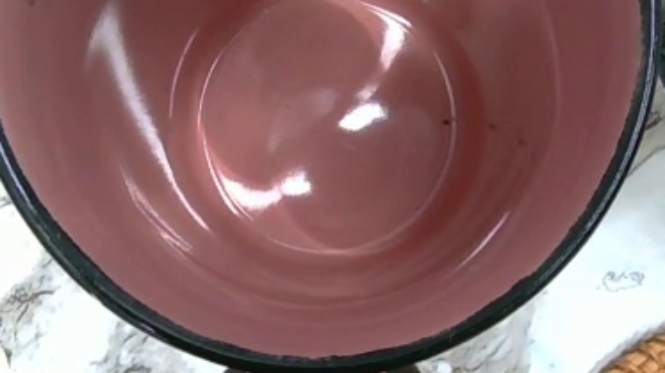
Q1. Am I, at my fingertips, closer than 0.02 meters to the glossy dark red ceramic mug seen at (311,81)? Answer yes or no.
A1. no

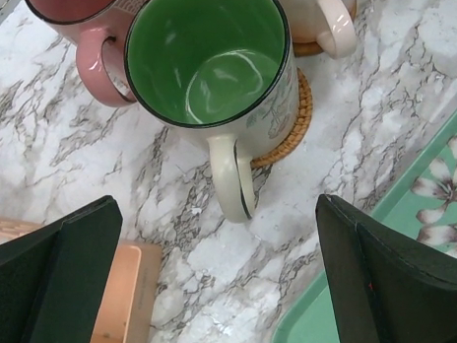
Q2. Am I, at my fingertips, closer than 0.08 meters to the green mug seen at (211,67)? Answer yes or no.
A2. no

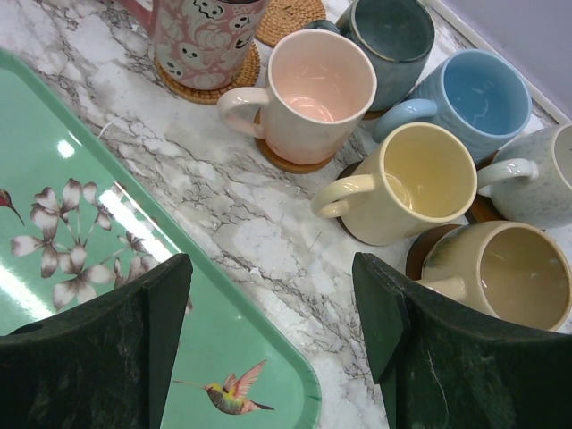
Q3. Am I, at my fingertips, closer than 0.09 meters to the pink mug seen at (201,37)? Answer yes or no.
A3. no

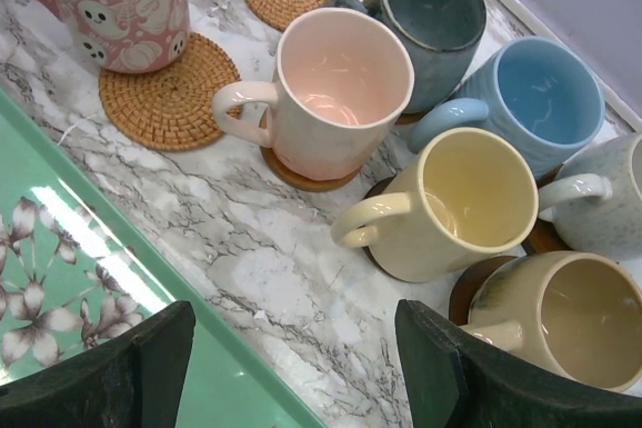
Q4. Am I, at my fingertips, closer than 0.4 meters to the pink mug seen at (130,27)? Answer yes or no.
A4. yes

